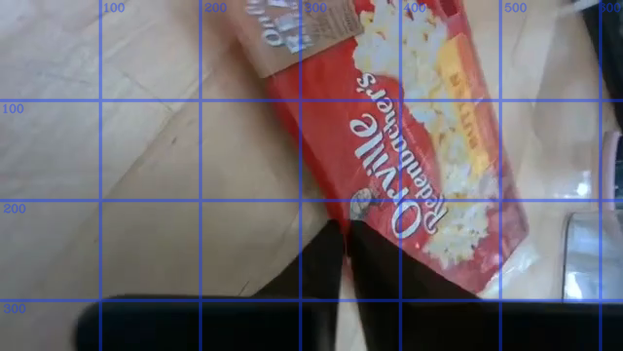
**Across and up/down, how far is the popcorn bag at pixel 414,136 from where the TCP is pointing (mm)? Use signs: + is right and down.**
(25, -31)

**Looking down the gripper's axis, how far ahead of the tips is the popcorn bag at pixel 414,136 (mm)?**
13

